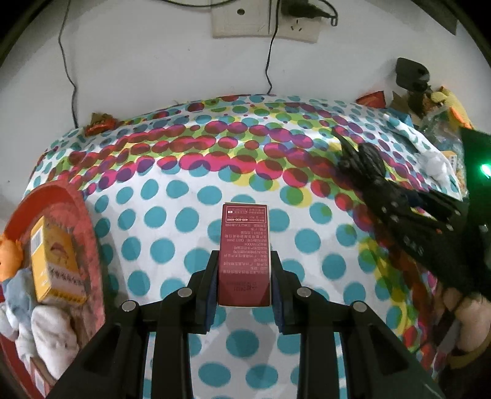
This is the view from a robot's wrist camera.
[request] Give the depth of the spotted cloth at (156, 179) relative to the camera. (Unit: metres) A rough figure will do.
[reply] Its depth is about 0.19 m.
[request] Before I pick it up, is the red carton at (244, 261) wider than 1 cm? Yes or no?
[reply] Yes
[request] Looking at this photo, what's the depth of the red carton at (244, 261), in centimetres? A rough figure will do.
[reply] I'd estimate 9 cm.
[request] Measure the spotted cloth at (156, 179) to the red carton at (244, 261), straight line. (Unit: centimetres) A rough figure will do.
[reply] About 15 cm apart.
